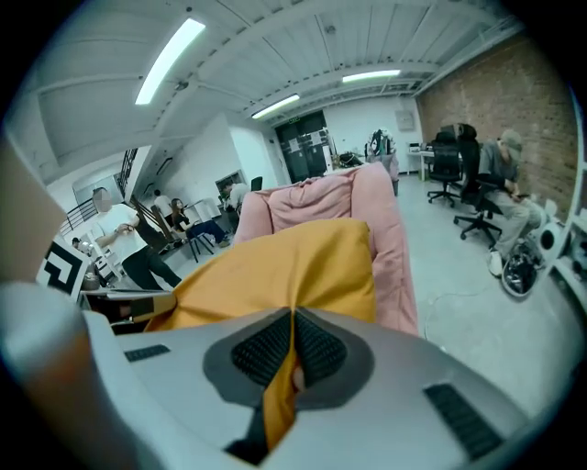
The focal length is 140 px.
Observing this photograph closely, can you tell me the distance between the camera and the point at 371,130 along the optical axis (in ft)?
11.049

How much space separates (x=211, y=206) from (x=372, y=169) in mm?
4306

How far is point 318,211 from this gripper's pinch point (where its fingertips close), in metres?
0.455

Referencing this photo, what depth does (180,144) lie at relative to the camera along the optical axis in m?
2.817

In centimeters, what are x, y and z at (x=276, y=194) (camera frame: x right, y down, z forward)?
(-8.9, -19.7, 61.0)

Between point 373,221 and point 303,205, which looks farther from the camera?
point 303,205

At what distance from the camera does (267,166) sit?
3758 mm

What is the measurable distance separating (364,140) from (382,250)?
4872mm

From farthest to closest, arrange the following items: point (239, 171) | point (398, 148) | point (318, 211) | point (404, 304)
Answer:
1. point (398, 148)
2. point (239, 171)
3. point (318, 211)
4. point (404, 304)

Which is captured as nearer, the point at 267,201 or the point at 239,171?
the point at 267,201

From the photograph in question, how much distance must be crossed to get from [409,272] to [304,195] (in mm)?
438

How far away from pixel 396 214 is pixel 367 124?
4926 millimetres

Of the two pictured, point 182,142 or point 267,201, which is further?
point 182,142

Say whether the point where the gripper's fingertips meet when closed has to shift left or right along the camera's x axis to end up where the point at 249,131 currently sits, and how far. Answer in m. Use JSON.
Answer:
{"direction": "left", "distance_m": 1.218}

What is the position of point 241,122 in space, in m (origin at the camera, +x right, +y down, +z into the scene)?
(-1.369, -2.887, 2.762)

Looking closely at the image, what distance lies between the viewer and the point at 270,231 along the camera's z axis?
0.613m

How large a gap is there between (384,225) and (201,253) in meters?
3.115

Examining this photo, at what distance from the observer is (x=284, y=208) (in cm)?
58.1

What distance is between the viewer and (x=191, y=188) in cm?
353.7

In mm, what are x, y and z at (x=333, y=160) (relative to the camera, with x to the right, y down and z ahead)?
(465, -967, 1573)

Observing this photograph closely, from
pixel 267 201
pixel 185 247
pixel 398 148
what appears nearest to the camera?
pixel 267 201

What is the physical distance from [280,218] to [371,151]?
74.46 inches

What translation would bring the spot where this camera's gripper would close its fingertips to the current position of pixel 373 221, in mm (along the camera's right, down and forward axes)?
(232, -99, 265)

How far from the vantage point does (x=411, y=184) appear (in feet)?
8.992

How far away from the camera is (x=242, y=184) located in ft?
7.397

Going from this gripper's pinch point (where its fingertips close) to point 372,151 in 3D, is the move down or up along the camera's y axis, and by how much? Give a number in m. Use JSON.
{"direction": "up", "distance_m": 1.236}

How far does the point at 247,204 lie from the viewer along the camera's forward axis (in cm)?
61.6
